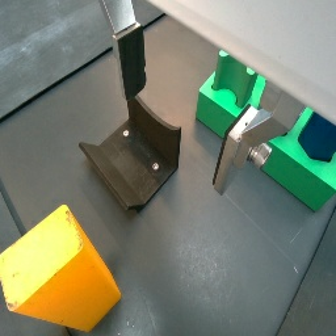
<question>Quick one: depth of the point at (25, 46)?</question>
<answer>Maybe 40.3 cm.</answer>
<question>How far is the point at (139, 153) from me, looking through this camera?</question>
<answer>Close to 34.8 cm.</answer>
<question>Estimate the camera's range to the dark fixture near (132, 162).</question>
<answer>Roughly 34.1 cm from the viewpoint.</answer>
